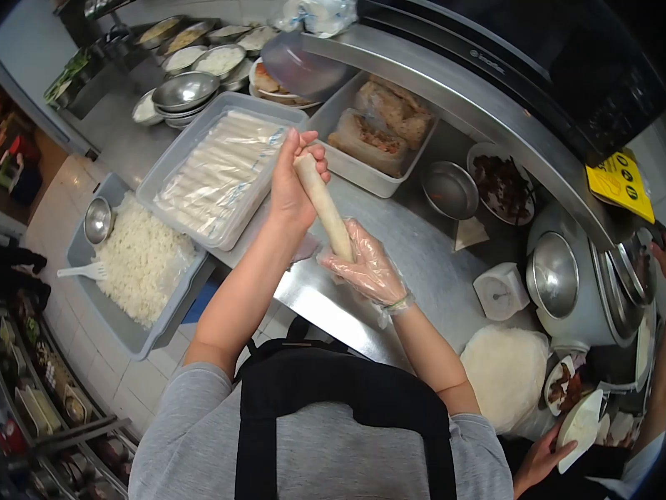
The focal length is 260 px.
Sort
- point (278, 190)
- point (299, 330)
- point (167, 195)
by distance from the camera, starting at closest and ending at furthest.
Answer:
point (278, 190) < point (167, 195) < point (299, 330)

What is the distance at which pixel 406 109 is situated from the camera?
0.567 m

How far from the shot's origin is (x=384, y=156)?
53.3 cm

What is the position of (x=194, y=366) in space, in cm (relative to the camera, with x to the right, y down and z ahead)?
(-15.3, 12.9, 23.3)

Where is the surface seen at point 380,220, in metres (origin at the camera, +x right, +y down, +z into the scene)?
(0.104, -0.065, 0.555)

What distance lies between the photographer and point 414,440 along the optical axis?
18.0cm

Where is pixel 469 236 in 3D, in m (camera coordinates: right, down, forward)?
(0.322, -0.034, 0.544)

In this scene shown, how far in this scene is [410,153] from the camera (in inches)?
23.73

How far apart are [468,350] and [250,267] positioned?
1.572 feet

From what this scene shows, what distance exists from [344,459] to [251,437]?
3.05 inches

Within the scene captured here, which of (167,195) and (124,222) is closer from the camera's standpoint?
(167,195)

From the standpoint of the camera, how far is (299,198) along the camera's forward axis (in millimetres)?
298

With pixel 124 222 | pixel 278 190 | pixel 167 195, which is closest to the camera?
pixel 278 190

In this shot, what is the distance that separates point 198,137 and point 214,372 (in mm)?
536

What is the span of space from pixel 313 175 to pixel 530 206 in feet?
2.114

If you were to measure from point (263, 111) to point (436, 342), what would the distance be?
0.637m

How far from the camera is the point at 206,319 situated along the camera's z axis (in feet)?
0.957

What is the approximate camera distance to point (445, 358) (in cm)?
31.5

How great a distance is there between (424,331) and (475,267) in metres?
0.309

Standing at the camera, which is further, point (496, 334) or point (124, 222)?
point (124, 222)

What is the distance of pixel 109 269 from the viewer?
62.8 cm

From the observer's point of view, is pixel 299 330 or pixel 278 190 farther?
pixel 299 330

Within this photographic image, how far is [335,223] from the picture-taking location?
0.327 metres
